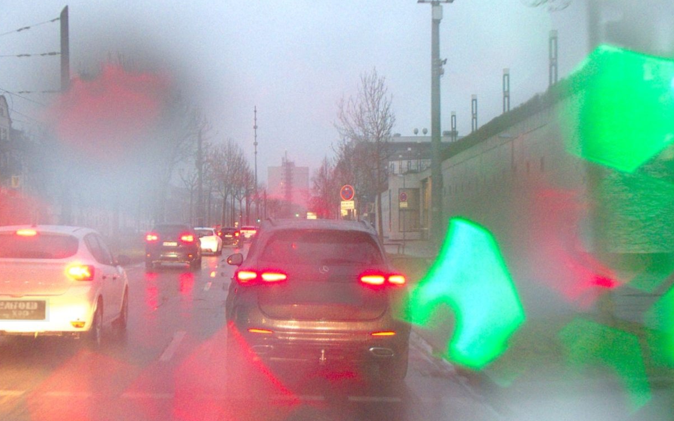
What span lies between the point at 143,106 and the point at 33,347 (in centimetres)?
2956

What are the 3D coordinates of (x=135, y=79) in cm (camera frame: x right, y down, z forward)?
(-924, -573, 4138)

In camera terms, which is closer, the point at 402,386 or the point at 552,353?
the point at 402,386

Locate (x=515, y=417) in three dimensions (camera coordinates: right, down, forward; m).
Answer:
(1.58, 1.75, 7.95)

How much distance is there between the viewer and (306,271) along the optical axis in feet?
26.9

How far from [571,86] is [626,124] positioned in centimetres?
555

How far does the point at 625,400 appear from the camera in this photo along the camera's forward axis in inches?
314

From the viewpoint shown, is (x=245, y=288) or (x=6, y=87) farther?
(x=6, y=87)

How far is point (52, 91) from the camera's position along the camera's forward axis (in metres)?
30.5

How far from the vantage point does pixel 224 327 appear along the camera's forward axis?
8.11 m

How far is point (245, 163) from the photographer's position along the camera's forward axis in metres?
8.26

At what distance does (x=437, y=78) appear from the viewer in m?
25.4

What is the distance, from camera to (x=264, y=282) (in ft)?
26.9

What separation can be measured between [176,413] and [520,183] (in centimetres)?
3450

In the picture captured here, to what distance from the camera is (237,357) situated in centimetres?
810

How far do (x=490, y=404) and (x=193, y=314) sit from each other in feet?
9.12

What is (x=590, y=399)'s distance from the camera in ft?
26.4

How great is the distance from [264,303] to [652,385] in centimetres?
368

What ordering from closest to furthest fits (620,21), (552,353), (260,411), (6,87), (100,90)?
(620,21) → (260,411) → (552,353) → (6,87) → (100,90)

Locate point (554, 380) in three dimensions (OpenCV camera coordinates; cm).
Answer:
(202, 151, 837)

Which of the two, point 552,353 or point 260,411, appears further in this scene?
point 552,353

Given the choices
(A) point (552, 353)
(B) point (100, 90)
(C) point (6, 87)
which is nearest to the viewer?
(A) point (552, 353)

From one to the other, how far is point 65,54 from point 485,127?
88.2 feet
